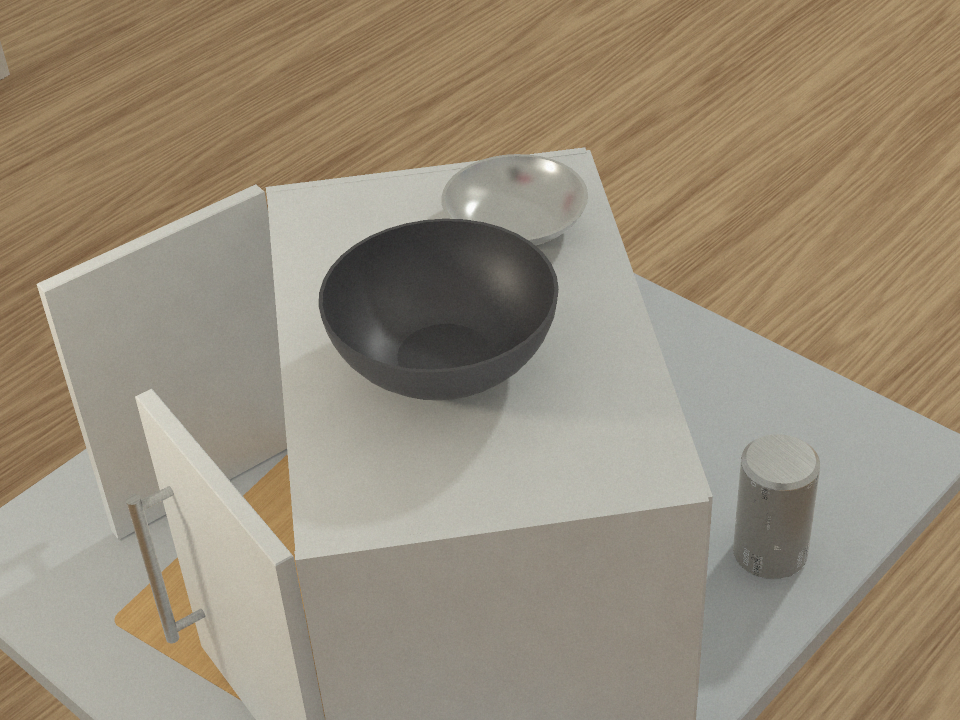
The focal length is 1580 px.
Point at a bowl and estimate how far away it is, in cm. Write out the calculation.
Location: (518, 195)
Edge pixels: (455, 174), (581, 214)
Apparent size = sqrt((581 - 455)^2 + (214 - 174)^2) = 132 px
True size: about 11.2 cm
Depth = focal length * true size / apparent size = 1580 * 11.2 / 132 = 134.1 cm
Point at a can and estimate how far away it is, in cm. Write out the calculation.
Location: (775, 506)
Edge pixels: (767, 578), (783, 435)
Apparent size = sqrt((783 - 767)^2 + (578 - 435)^2) = 144 px
True size: about 13.2 cm
Depth = focal length * true size / apparent size = 1580 * 13.2 / 144 = 144.8 cm
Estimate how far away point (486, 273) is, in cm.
120.2
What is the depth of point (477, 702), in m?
1.17
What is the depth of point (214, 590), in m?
1.22
